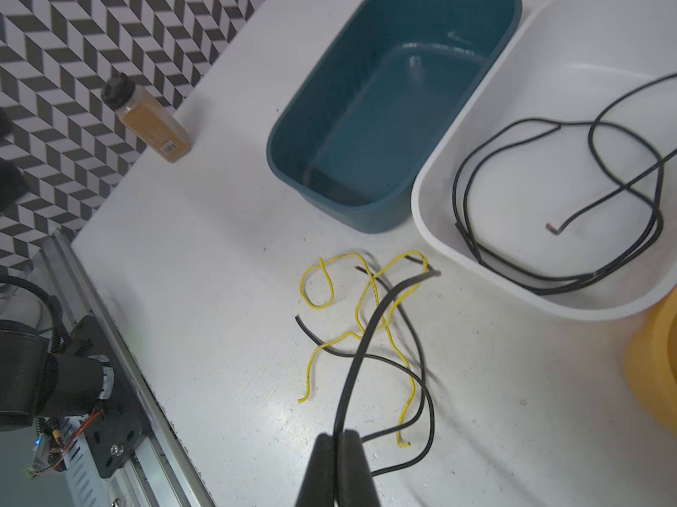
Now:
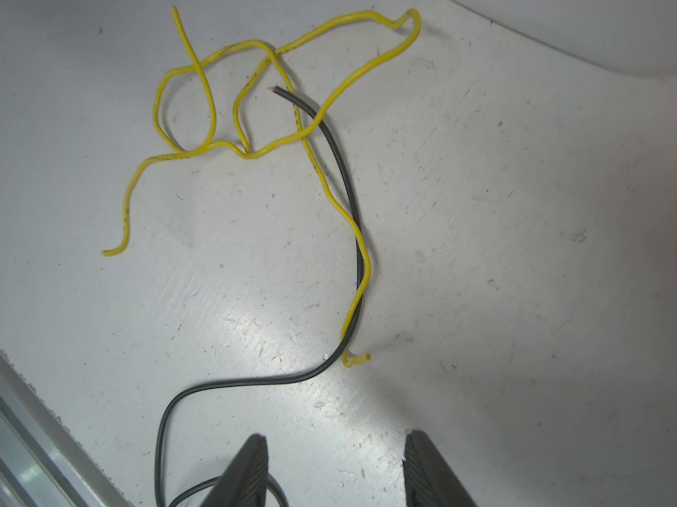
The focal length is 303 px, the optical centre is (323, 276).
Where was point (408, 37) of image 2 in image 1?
[427, 280]
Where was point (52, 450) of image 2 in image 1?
[191, 495]
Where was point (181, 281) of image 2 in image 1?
[289, 393]
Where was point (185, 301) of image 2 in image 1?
[291, 406]
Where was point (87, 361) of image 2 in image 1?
[222, 436]
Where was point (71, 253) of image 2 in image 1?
[222, 364]
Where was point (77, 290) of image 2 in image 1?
[223, 388]
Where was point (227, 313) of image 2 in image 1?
[316, 418]
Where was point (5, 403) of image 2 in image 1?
[165, 457]
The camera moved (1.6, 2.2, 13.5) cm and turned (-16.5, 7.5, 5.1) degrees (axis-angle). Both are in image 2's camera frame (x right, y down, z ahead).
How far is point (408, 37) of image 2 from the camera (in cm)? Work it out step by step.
Same point in image 1: (427, 280)
Lens distortion: small, but non-square pixels can throw off triangulation
Depth by eye ≈ 14.2 cm
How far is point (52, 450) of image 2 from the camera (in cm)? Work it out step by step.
Same point in image 1: (191, 495)
Lens distortion: small, but non-square pixels can throw off triangulation
Depth by eye ≈ 19.4 cm
